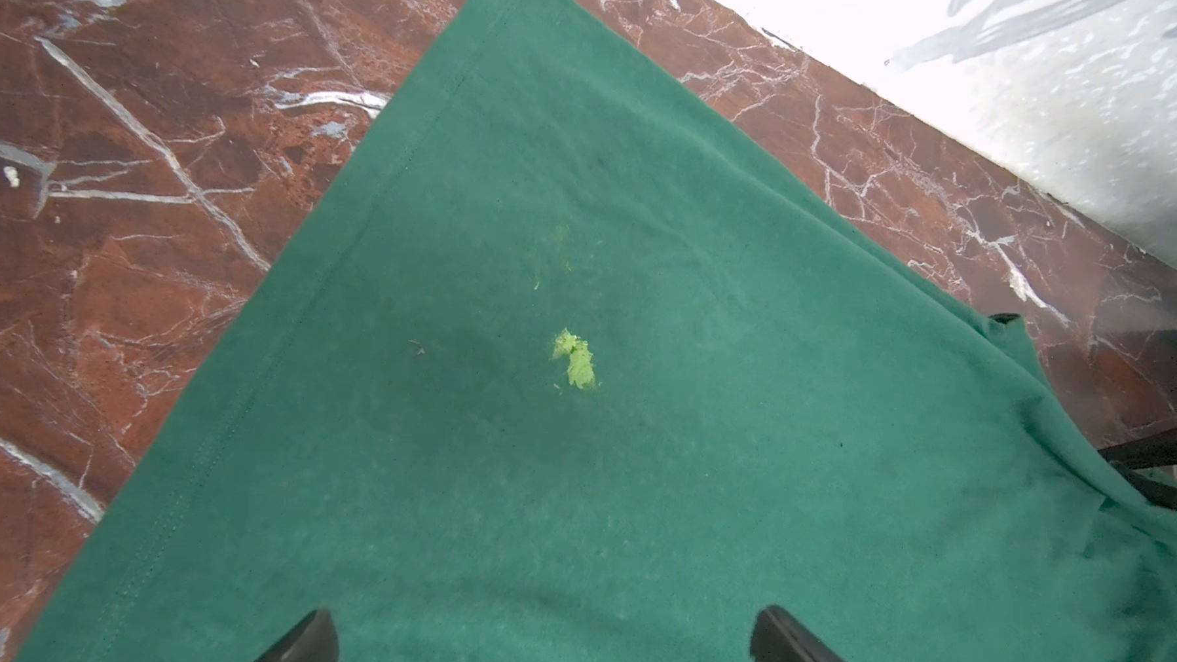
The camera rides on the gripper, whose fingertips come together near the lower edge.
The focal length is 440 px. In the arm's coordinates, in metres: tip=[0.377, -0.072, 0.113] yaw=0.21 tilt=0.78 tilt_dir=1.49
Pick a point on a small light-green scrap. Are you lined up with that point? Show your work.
Small light-green scrap: pixel (576, 361)
Spot straight below the gripper: (476, 580)
Offset right in the image ≈ 0.047 m
Offset up in the image ≈ 0.094 m
Image right, in the arm's axes = (cos(yaw), sin(yaw)) = (cos(0.21), sin(0.21)) = (0.978, 0.208)
Image up, in the arm's axes = (-sin(yaw), cos(yaw)) = (-0.208, 0.978)
Move = offset right * image right + offset up * image up = 0.047 * (0.978, 0.208) + 0.094 * (-0.208, 0.978) = (0.026, 0.102) m
Target = tip + move = (0.377, -0.072) + (0.026, 0.102) = (0.403, 0.030) m
Length of the move = sqrt(0.026^2 + 0.102^2) = 0.105 m
Lined up (within 0.02 m)? 0.105 >= 0.02, so no
